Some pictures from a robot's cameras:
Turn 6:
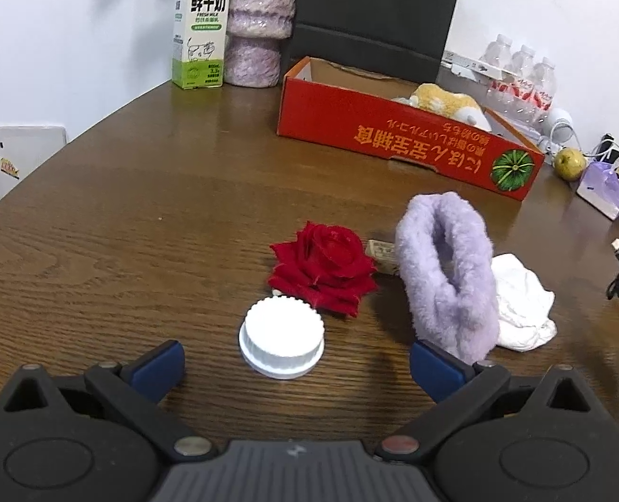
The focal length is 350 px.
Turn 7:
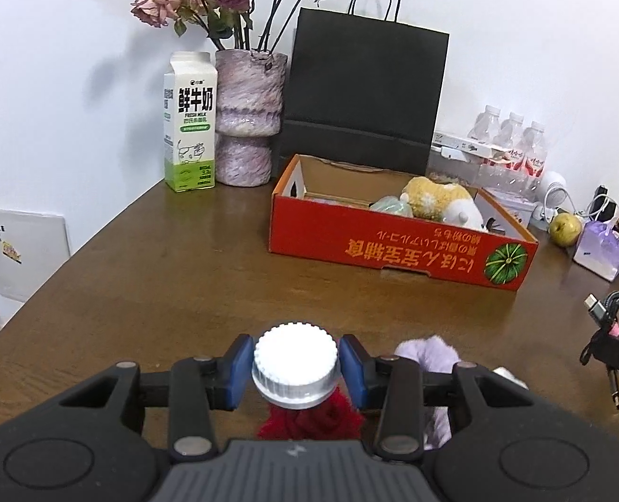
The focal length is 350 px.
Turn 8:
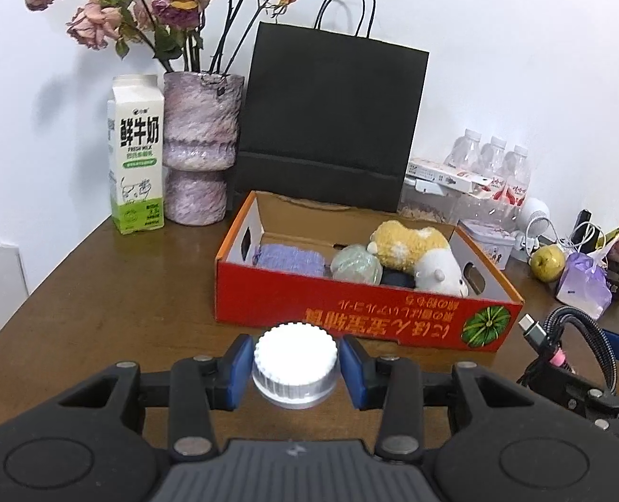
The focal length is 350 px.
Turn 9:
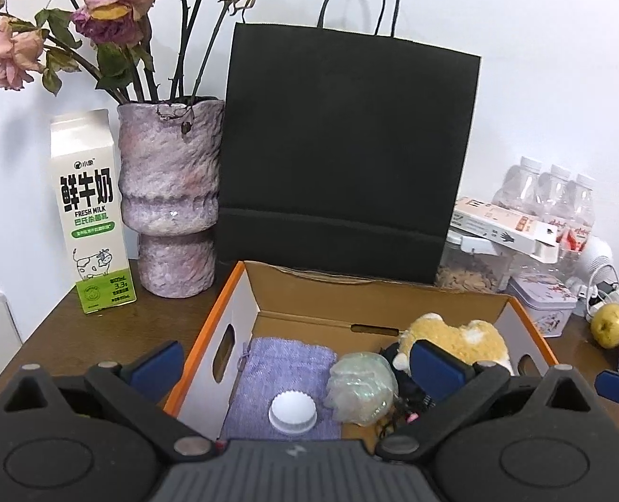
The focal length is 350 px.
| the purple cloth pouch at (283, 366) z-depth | 0.322 meters |
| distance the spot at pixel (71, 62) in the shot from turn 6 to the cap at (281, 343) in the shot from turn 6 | 0.855 meters |
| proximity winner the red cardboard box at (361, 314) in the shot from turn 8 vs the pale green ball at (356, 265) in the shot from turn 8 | the red cardboard box |
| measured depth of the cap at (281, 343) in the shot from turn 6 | 0.151 meters |
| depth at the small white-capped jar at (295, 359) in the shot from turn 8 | 0.132 meters |
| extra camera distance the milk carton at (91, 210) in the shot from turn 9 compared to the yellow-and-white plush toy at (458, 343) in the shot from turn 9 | 0.050 meters |
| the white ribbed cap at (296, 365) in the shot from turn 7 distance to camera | 0.130 meters |
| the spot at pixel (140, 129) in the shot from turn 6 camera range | 0.351 meters |
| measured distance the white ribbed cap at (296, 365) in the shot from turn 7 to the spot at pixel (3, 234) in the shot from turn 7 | 1.113 meters |
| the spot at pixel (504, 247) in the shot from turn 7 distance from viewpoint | 0.369 meters |
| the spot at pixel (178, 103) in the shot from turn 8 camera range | 0.442 meters |
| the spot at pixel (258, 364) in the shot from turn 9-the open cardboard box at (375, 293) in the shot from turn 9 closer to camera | the spot at pixel (258, 364) in the shot from turn 9 |
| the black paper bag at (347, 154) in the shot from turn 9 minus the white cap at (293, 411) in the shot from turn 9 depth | 0.071 meters |
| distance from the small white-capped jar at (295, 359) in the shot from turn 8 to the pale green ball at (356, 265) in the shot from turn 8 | 0.266 meters |
